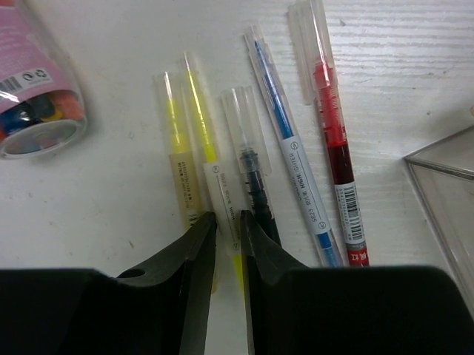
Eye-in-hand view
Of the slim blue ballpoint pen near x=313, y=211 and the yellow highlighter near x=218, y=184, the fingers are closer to the yellow highlighter.
